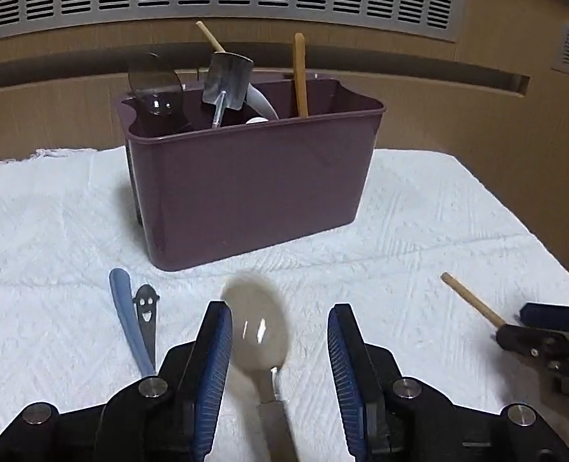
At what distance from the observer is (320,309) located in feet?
0.828

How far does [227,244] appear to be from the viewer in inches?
10.72

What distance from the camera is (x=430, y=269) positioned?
0.291m

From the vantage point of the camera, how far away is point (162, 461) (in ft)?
0.212

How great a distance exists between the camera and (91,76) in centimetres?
32.9

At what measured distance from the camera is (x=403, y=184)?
15.29 inches

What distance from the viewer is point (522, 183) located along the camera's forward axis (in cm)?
55.1

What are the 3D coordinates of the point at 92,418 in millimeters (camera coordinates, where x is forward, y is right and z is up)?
(69, -40, -40)

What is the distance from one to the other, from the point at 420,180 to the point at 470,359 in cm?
22.3

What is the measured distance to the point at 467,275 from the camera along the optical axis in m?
0.289

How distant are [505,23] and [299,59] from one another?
0.299 meters

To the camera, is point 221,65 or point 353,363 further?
point 221,65

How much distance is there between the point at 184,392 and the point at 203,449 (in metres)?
0.013

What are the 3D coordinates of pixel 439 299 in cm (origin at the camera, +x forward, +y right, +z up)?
(26.7, 11.3, -5.1)

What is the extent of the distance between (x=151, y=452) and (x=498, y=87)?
543mm

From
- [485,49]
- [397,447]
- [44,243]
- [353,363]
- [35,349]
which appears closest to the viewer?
[397,447]

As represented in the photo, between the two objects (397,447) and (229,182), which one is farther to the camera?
(229,182)
